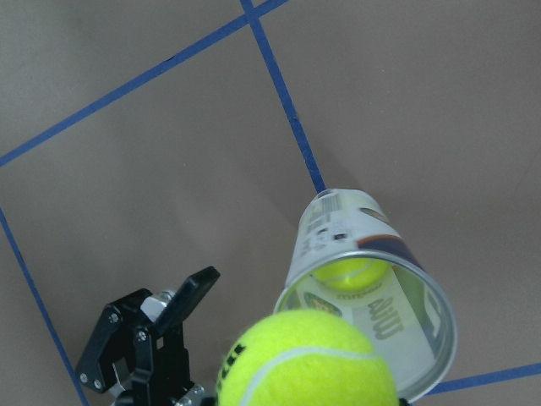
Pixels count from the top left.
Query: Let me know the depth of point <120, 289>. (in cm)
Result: Roughly 46.8 cm from the viewpoint.
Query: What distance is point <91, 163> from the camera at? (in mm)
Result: It's 448 mm away.
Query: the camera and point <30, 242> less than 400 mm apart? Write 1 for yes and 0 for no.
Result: 0
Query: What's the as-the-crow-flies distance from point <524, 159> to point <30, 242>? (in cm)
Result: Around 55.2 cm, point to point.
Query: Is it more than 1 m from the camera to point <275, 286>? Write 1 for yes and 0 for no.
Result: 0
